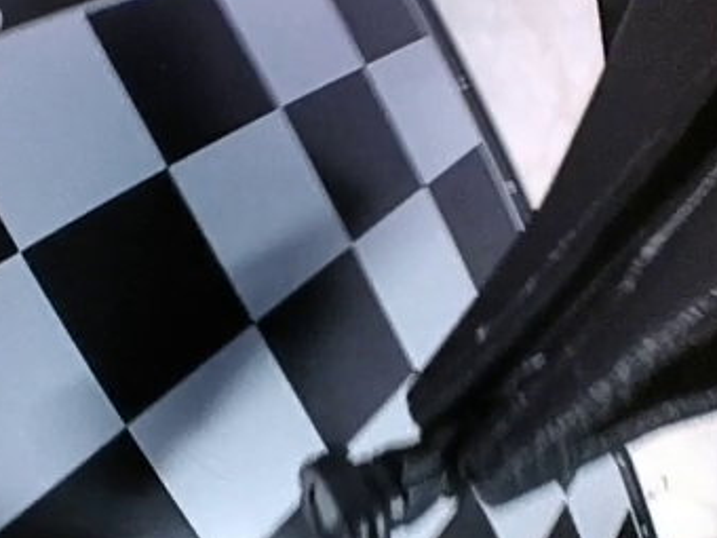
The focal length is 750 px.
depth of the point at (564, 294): 9.5cm
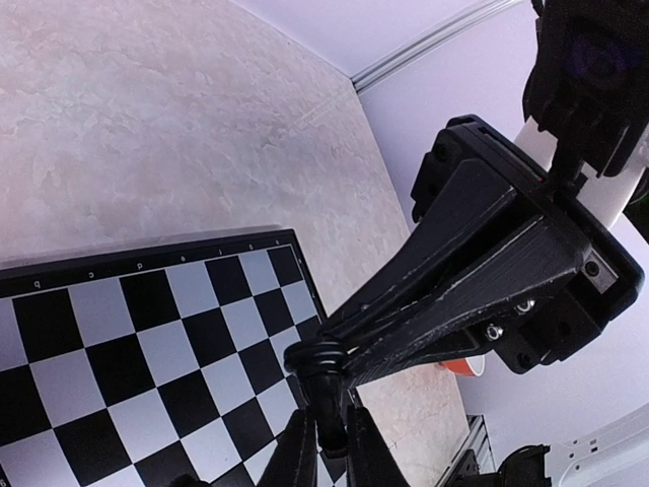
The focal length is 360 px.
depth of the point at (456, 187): 10.9cm
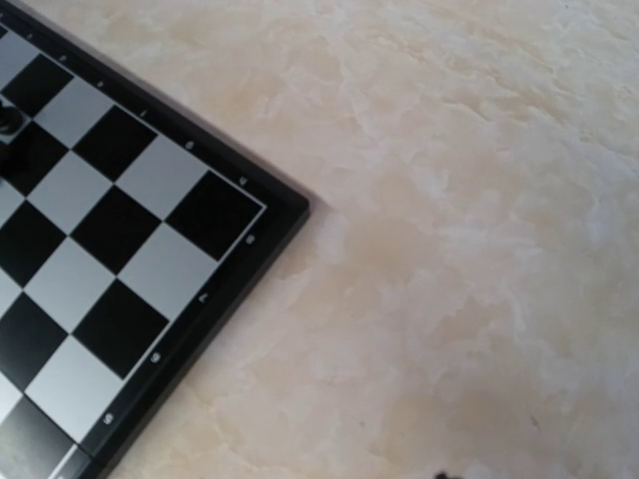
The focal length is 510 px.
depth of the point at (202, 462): 20.2cm
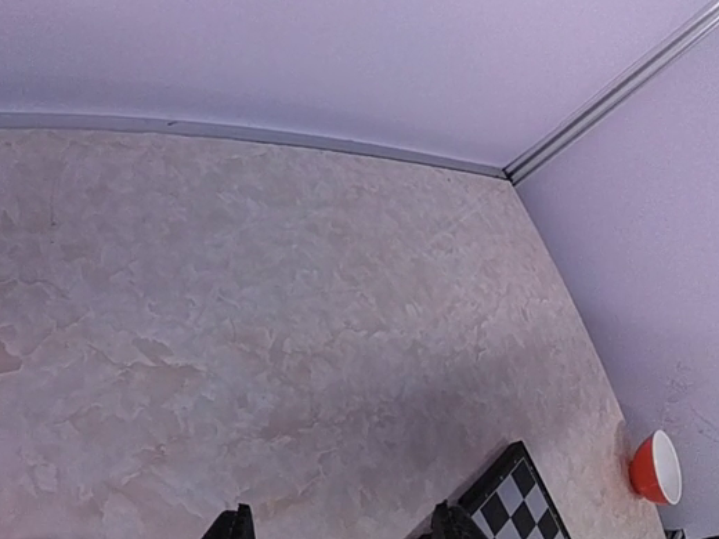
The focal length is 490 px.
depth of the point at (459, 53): 52.8cm
